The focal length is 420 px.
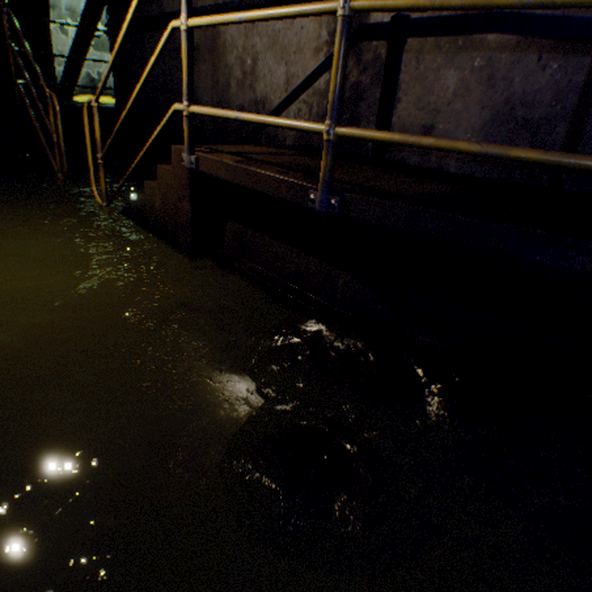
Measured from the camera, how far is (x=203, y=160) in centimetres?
269

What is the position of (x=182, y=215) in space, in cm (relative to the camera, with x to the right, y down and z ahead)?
(-83, -59, 304)

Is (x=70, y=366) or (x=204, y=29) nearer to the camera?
(x=70, y=366)

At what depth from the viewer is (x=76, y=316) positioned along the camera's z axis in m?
2.63

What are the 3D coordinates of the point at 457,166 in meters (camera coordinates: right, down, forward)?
(1.10, -0.88, 2.90)

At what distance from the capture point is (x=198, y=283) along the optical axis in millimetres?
2972

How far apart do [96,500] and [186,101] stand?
2263 millimetres

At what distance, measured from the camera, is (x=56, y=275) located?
10.3ft

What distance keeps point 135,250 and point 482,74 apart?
9.77 ft

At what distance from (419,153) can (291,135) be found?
1418mm

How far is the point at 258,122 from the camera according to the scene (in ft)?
7.15

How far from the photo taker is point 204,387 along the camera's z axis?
2124 millimetres

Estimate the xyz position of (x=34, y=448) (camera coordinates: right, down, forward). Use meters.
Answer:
(-1.06, 0.62, 1.66)

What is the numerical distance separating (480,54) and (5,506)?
3.32 meters

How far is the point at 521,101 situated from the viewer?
2600 mm

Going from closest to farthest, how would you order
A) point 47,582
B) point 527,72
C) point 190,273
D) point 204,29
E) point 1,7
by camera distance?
point 47,582
point 527,72
point 190,273
point 204,29
point 1,7

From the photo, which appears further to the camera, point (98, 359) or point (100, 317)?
point (100, 317)

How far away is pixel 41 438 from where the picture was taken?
1.71 metres

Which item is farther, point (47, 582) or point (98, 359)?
point (98, 359)

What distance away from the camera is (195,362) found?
2.31 m

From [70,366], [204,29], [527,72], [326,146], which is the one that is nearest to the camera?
[326,146]

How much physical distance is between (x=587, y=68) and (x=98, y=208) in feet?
14.1

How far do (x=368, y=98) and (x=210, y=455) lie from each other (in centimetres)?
285
